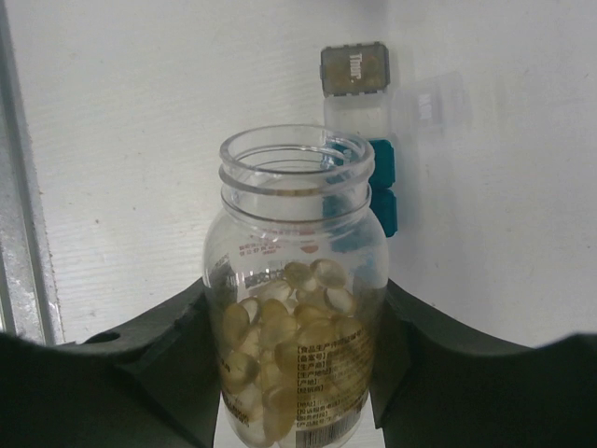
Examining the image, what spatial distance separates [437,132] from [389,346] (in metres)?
0.174

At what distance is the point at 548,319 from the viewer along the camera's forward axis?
22.9 centimetres

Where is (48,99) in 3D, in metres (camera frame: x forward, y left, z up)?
(0.253, 0.177, 0.090)

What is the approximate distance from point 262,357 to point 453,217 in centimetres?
17.9

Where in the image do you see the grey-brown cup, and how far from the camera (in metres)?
(354, 68), 0.213 metres

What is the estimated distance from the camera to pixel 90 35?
0.816 ft

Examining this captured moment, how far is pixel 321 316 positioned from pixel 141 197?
199mm

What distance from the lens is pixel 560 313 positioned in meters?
0.228

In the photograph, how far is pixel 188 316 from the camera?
0.294 ft

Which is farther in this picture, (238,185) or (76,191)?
(76,191)

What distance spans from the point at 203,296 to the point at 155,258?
0.528 ft

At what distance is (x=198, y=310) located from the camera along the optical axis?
96mm

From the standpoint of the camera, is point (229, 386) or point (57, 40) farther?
point (57, 40)

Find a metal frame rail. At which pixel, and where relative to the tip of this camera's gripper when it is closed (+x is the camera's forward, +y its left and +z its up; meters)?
(19, 233), offset (0.111, 0.202, 0.012)

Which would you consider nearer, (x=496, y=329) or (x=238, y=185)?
(x=238, y=185)

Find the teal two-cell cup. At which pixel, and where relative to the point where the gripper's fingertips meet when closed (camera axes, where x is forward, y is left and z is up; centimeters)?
(382, 191), offset (6.5, -5.0, 3.8)

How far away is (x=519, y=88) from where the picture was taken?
0.740 ft

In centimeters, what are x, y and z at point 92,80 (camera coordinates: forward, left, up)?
(25.0, 14.4, 10.1)

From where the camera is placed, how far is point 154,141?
0.247 metres

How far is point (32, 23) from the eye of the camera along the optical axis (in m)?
0.252
